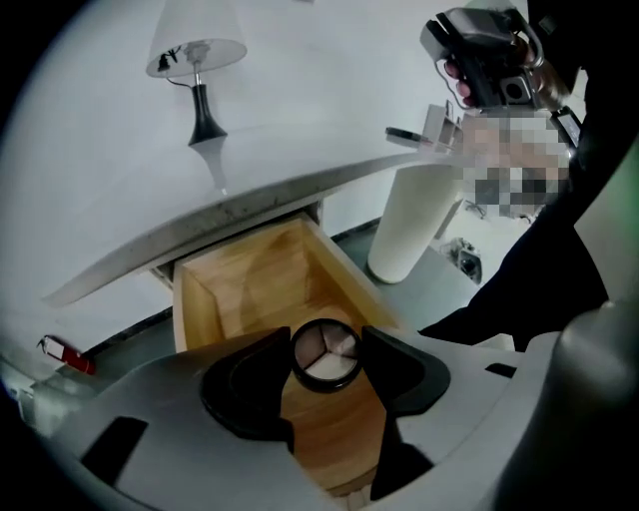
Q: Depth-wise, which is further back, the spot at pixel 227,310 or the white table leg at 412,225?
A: the white table leg at 412,225
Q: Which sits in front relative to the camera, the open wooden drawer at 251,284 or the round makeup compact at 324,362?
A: the round makeup compact
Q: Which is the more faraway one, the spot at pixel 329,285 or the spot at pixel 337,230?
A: the spot at pixel 337,230
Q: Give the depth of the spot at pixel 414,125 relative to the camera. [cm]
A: about 74.5 cm
